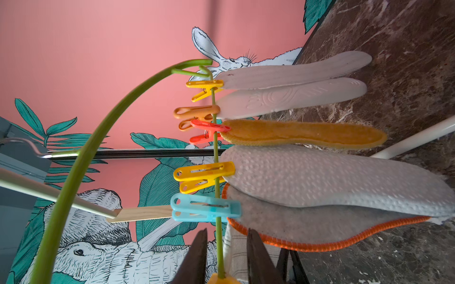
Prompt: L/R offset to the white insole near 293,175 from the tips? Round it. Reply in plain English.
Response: 6 centimeters to the right or so.

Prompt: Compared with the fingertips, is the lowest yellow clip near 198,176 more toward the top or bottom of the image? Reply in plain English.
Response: The lowest yellow clip near 198,176 is closer to the top edge than the fingertips.

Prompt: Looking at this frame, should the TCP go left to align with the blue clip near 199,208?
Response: yes

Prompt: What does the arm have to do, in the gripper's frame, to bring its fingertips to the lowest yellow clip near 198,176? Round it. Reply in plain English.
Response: 3 centimeters to the left, 0 centimeters up and 5 centimeters forward to reach the lowest yellow clip near 198,176.

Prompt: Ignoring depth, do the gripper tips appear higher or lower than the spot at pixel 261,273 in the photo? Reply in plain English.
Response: In the photo, the gripper tips appear higher than the spot at pixel 261,273.

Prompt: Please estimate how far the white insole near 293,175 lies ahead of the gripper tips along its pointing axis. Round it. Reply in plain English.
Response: Estimated 6 centimeters.

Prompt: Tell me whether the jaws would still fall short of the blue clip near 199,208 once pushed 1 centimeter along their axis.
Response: yes

